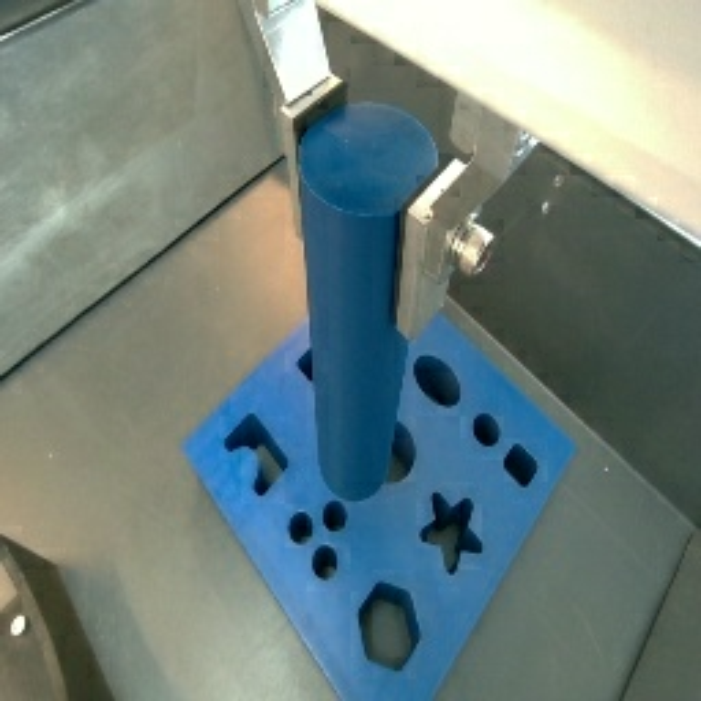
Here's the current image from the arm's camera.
the point at x=294, y=105 range from camera ... 12.5 centimetres
the point at x=674, y=91 depth ... 6.2 centimetres
Distance (the point at x=53, y=677, the point at x=294, y=105) ... 30.6 centimetres
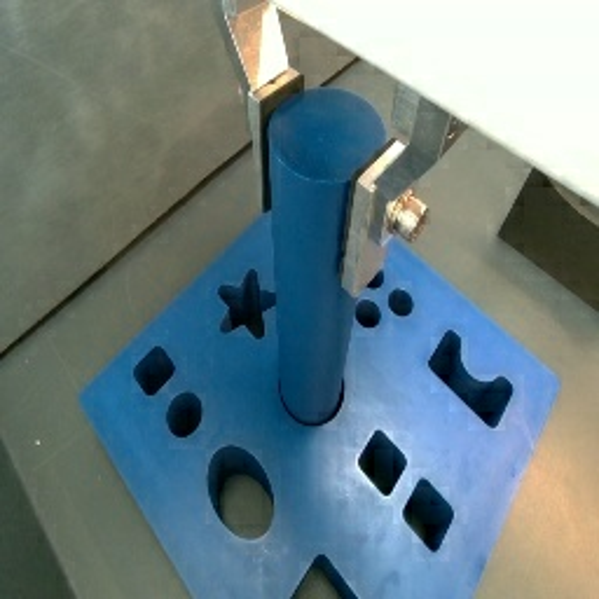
the point at x=527, y=438 range from camera ... 22.5 centimetres
the point at x=148, y=97 depth ... 34.6 centimetres
Distance (the point at x=403, y=29, the point at x=164, y=108) ... 33.1 centimetres
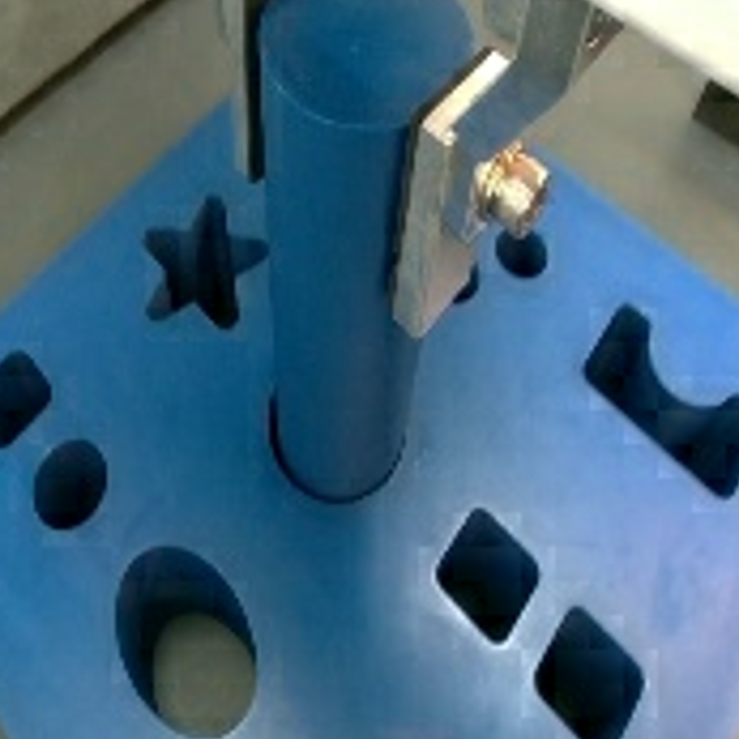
the point at x=121, y=108 range from camera ... 32.4 centimetres
the point at x=249, y=356 depth ... 21.5 centimetres
Distance (the point at x=732, y=177, the point at x=249, y=356) ... 24.8 centimetres
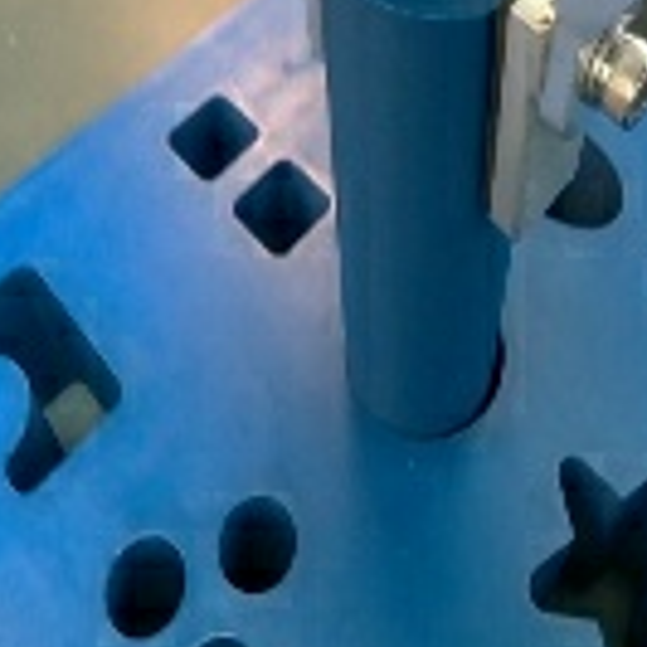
the point at x=216, y=119 range from camera ... 25.4 centimetres
the point at x=542, y=508 depth ... 18.0 centimetres
Distance (the point at x=26, y=610, the point at x=542, y=508) ... 11.9 centimetres
